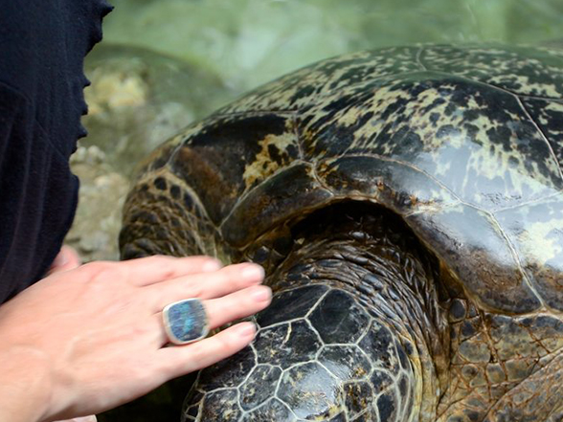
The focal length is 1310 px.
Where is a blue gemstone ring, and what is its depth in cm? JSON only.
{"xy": [185, 322], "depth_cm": 66.5}
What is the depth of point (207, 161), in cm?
88.1
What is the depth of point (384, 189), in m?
0.768
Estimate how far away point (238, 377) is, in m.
0.690
